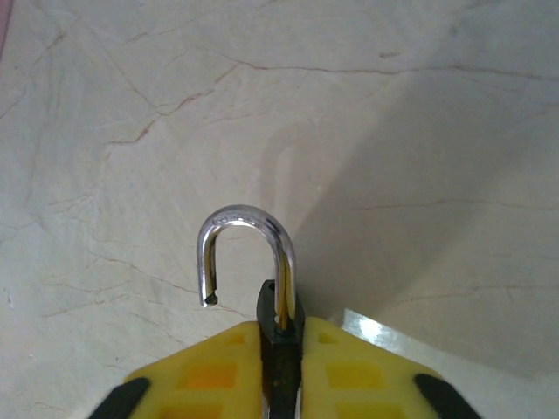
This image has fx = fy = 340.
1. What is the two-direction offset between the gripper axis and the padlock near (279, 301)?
Go 0 millimeters to the left and 17 millimeters up.
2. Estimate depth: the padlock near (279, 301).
The depth is 81 millimeters.
